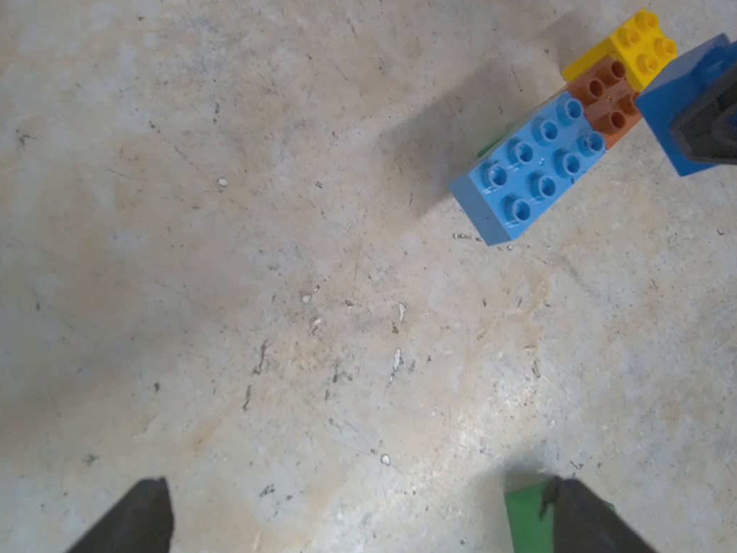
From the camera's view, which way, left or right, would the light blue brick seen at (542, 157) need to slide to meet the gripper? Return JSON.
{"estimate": "left"}

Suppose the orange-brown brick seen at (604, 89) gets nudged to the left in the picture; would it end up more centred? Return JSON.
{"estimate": "yes"}

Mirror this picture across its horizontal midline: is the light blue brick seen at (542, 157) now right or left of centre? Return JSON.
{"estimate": "right"}

